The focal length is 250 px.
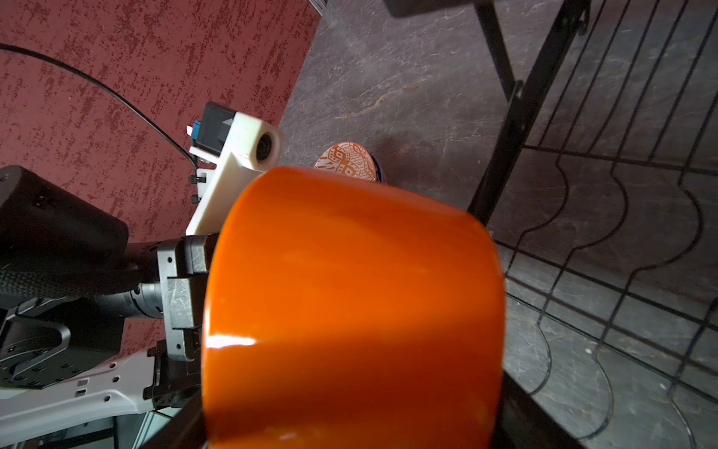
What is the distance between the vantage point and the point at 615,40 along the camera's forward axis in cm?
23.4

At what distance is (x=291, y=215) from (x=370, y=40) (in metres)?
0.521

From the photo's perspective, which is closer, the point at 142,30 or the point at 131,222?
the point at 142,30

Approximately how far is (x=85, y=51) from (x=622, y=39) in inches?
29.19

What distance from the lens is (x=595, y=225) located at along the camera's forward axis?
0.212 meters

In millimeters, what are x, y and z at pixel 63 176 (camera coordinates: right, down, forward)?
(-516, -69, 446)

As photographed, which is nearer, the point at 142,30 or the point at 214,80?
the point at 142,30

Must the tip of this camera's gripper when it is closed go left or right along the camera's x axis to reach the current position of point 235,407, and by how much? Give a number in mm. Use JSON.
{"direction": "left", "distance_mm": 26}

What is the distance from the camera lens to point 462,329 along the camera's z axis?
6.2 centimetres

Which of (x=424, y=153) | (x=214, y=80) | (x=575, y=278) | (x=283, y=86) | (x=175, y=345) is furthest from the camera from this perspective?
(x=283, y=86)

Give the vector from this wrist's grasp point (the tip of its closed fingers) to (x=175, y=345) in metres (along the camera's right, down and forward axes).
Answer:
(-0.098, 0.015, 0.045)

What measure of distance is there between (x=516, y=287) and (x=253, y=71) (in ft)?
2.239

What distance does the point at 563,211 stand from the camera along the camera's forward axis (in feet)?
0.748

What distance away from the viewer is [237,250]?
0.061 m

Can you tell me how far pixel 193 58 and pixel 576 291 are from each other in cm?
72.0

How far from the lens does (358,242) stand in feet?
0.210

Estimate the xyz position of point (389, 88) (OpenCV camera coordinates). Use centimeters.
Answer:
(5.7, -20.0, 41.4)

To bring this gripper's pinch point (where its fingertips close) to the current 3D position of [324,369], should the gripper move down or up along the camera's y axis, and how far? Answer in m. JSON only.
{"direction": "up", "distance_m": 0.018}

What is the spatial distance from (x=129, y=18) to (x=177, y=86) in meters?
0.114

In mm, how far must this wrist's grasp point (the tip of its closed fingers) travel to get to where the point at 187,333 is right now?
103

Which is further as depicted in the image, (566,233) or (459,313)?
(566,233)

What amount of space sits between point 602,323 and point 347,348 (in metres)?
0.243

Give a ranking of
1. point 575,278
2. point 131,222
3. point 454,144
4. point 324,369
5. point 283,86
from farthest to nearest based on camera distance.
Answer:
point 283,86 > point 131,222 > point 454,144 > point 575,278 > point 324,369

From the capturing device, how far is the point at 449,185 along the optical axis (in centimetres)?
30.5

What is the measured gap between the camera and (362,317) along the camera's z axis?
5.9 cm

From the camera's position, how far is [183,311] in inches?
5.43

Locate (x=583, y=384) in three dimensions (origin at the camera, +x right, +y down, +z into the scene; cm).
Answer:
(17.6, 12.0, 19.4)
